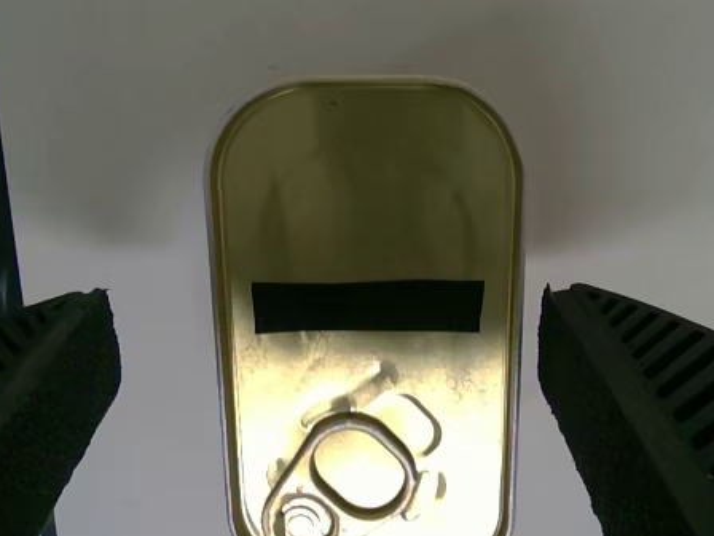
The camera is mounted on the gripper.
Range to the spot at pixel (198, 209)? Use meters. It's roughly 0.161 m from the lens.
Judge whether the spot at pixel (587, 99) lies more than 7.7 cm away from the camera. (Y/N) Y
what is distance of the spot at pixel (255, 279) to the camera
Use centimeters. Maybe 11.8 cm.
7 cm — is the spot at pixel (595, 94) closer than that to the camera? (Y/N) N
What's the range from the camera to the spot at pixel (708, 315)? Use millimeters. Estimated at 159 mm.
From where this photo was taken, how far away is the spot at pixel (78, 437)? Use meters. About 0.102 m from the camera.
